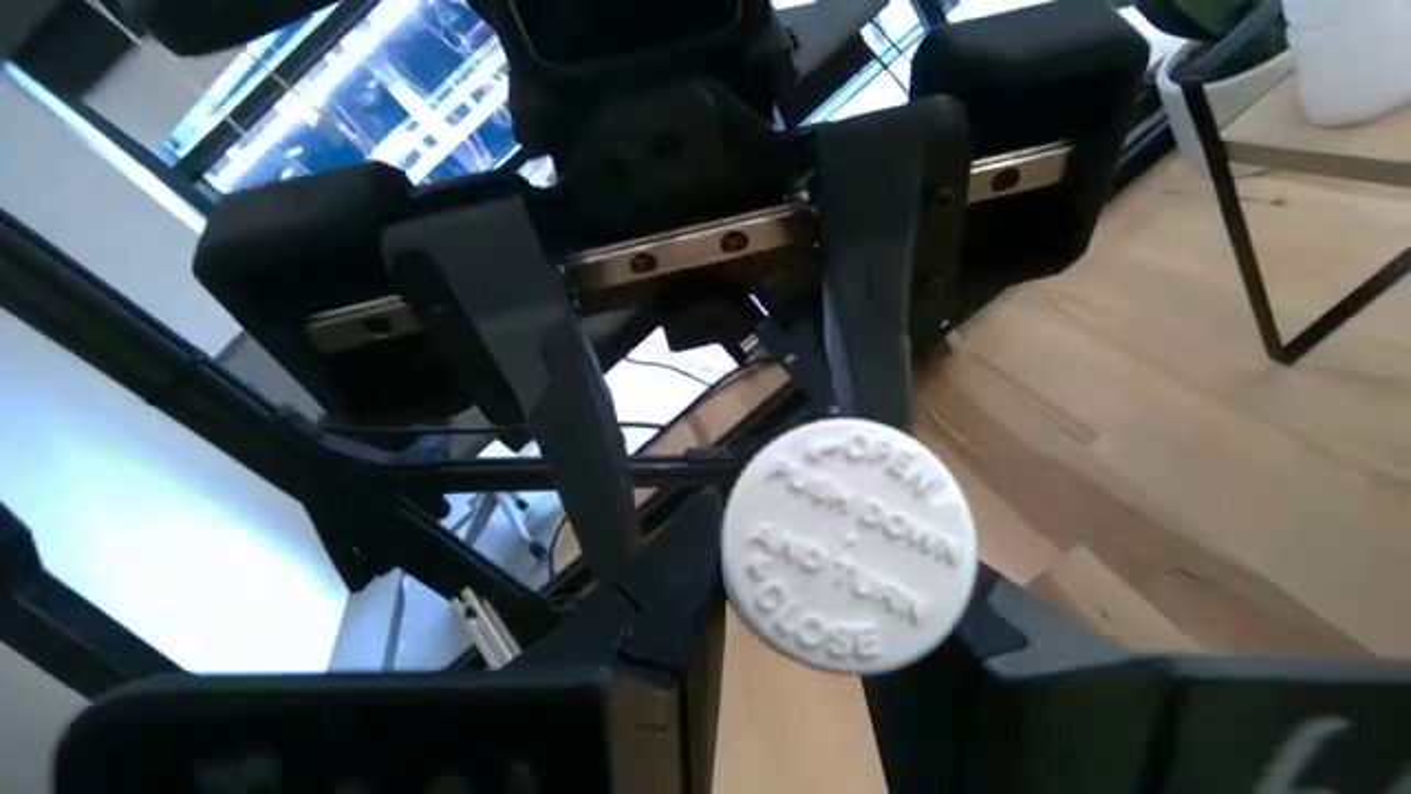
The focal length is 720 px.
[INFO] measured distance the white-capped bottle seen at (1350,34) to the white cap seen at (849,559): 314mm
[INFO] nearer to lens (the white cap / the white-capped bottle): The white cap
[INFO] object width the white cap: 23mm
